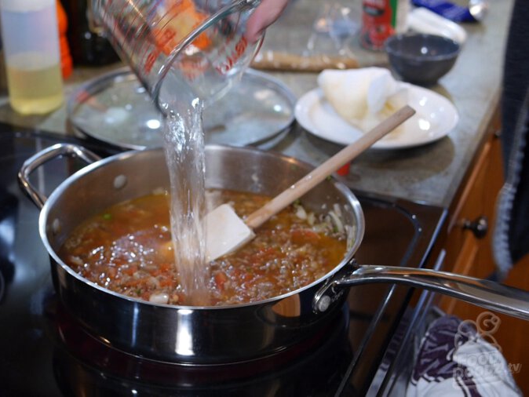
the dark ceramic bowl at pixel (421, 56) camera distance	154.1 centimetres
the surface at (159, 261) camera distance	117.6 centimetres
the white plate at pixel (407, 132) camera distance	140.2 centimetres
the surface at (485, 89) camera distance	156.2 centimetres
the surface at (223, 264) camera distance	116.8 centimetres
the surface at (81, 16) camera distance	158.4 centimetres
